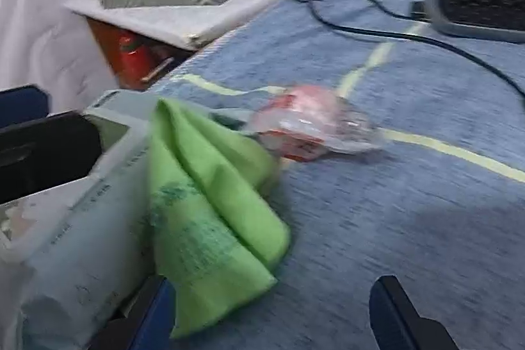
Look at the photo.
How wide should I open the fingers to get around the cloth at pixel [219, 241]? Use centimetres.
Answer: 5.0 centimetres
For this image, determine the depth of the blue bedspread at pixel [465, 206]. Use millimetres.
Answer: 167 millimetres
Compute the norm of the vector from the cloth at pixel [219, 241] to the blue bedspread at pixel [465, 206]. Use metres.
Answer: 0.112 metres
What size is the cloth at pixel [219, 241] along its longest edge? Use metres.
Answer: 0.081 metres
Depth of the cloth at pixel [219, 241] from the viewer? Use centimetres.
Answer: 15.2 centimetres
